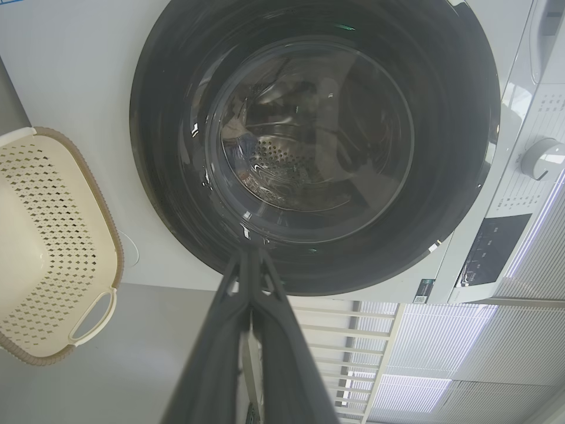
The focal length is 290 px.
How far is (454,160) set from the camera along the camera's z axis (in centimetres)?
38.3

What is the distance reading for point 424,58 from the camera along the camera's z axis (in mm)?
341

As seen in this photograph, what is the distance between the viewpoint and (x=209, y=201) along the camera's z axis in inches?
18.69

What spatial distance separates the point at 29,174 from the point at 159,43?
27.4 centimetres

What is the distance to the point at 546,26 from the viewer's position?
34.5cm

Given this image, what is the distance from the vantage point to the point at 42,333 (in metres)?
0.40

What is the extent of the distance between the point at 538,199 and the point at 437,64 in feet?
0.97

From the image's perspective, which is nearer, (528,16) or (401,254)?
(528,16)

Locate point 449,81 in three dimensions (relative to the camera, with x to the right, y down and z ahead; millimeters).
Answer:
(190, -148, 345)

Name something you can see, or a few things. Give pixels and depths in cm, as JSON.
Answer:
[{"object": "white knob", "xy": [543, 159], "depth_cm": 41.7}]

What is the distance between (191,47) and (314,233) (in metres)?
0.33

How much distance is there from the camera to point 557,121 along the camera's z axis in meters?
0.41

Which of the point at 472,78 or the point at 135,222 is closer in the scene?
the point at 472,78

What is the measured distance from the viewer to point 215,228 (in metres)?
0.49

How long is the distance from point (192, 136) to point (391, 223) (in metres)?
0.33

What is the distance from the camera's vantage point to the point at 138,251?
1.778ft

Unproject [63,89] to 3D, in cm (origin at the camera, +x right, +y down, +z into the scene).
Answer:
(-31.6, -17.9, 39.1)
